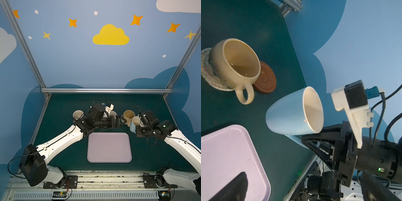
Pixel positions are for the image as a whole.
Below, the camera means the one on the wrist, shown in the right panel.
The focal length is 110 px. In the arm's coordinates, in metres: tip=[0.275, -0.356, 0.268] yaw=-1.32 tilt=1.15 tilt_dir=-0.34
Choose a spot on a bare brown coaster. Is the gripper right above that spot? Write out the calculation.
Bare brown coaster: pixel (267, 81)
Where the gripper would land: (209, 168)
Offset right in the picture ≈ 0.098 m
Offset up in the picture ≈ 0.254 m
Picture right, in the arm's axes = (cos(yaw), sin(yaw)) = (cos(-1.32), sin(-1.32)) = (0.248, -0.969)
Picture up, in the arm's axes = (-sin(yaw), cos(yaw)) = (0.969, 0.248)
Move = offset right × picture right + offset up × picture up = 0.098 × (0.248, -0.969) + 0.254 × (0.969, 0.248) = (0.270, -0.032) m
Target = tip + move = (0.275, -0.356) + (0.270, -0.032) = (0.545, -0.388) m
Length of the move = √(0.270² + (-0.032)²) = 0.272 m
Lined up (within 0.02 m)? 0.272 ≥ 0.02, so no
